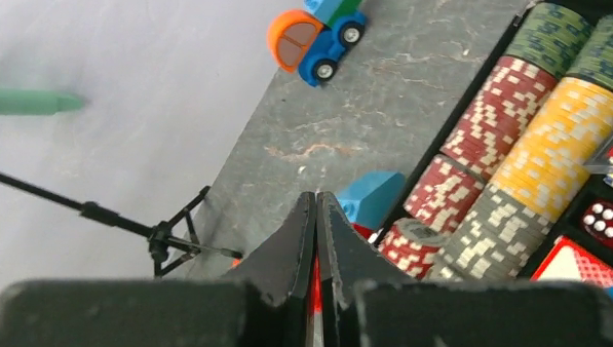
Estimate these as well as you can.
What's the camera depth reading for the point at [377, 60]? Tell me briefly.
From the viewpoint of this photo, the point at [377, 60] is 43.5 cm away.
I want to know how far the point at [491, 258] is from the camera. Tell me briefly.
The camera sees the point at [491, 258] at a depth of 22.3 cm.
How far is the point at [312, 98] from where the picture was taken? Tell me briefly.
The point at [312, 98] lies at roughly 50.8 cm from the camera.
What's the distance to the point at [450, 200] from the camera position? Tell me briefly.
The point at [450, 200] has a depth from the camera of 25.6 cm.
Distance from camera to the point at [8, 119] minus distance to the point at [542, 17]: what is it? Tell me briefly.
Measured from the camera, the point at [8, 119] sits behind the point at [542, 17] by 34.2 cm.
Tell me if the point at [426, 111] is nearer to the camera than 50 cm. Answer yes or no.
yes
